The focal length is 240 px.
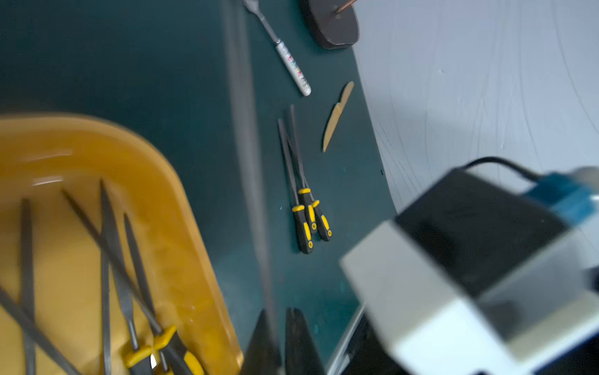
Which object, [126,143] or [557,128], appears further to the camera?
[557,128]

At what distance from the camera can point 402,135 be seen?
1.927 ft

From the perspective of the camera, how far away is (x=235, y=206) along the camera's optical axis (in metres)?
0.241

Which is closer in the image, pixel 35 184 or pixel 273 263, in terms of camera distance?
pixel 35 184

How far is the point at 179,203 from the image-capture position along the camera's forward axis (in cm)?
13.6

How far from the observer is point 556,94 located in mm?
451

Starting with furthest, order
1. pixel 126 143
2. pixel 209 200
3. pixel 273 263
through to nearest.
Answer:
1. pixel 273 263
2. pixel 209 200
3. pixel 126 143

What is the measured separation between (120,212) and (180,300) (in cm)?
7.5

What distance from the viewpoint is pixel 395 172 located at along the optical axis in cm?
61.7

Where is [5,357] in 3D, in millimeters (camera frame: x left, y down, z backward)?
(156, 84, -113)

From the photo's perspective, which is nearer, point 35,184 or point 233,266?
point 35,184

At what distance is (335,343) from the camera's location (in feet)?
1.107

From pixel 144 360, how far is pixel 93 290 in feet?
0.181

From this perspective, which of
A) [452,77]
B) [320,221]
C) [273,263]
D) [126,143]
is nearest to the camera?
[126,143]

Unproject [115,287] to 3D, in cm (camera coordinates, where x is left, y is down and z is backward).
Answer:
(12.6, 6.4, -15.3)

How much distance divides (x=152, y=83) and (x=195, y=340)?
0.201 meters

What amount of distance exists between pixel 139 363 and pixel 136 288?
0.149 ft

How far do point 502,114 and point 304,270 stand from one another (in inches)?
19.37

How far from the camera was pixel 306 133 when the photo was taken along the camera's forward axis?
0.363 metres

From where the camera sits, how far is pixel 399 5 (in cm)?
51.8

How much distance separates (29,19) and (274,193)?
0.234m

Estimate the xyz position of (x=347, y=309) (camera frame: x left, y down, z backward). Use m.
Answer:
(-0.074, 0.178, -0.373)

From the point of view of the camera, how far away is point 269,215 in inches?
10.86
